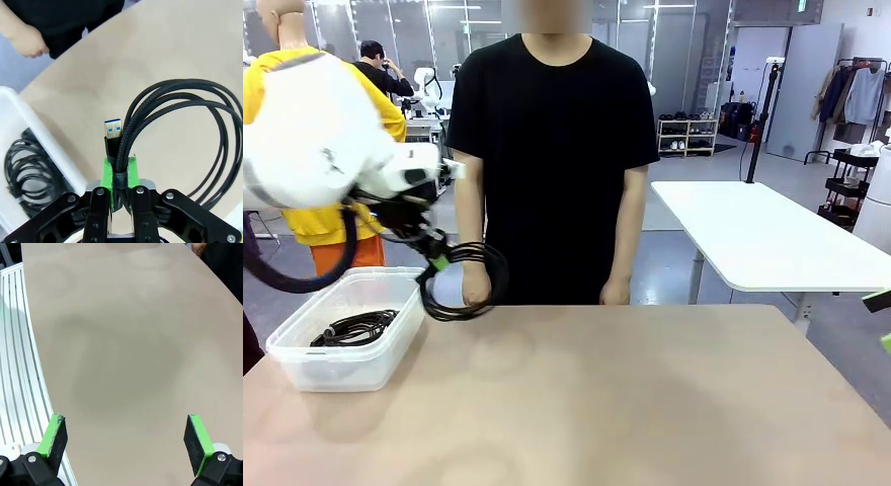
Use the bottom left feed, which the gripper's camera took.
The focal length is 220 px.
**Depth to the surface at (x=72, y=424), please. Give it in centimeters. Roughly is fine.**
41 cm

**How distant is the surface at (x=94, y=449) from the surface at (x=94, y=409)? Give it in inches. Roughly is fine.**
3 in

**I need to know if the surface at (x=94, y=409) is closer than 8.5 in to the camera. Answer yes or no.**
no

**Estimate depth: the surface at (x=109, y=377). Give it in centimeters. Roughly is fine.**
46 cm

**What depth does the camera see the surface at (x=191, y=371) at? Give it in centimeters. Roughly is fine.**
47 cm

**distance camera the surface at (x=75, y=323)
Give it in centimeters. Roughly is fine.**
53 cm

